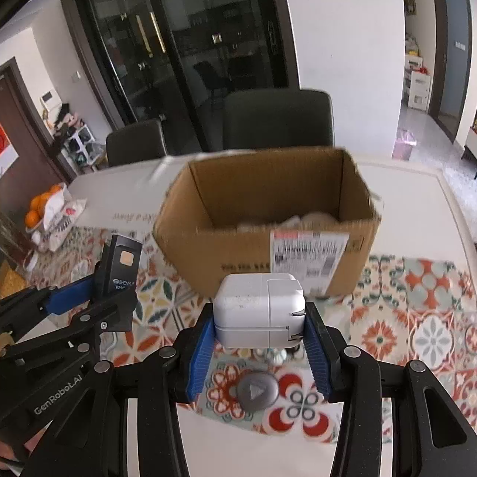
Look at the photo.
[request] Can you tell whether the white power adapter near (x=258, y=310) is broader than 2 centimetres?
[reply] yes
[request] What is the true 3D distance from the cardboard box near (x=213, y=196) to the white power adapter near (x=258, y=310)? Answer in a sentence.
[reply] Taking depth into account, the cardboard box near (x=213, y=196) and the white power adapter near (x=258, y=310) are 29.2 centimetres apart.
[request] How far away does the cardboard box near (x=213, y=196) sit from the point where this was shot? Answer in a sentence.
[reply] The cardboard box near (x=213, y=196) appears at a camera distance of 35.6 centimetres.
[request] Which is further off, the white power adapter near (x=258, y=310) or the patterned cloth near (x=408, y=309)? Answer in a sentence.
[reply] Comparing how far the white power adapter near (x=258, y=310) and the patterned cloth near (x=408, y=309) are from the camera, the farther is the patterned cloth.
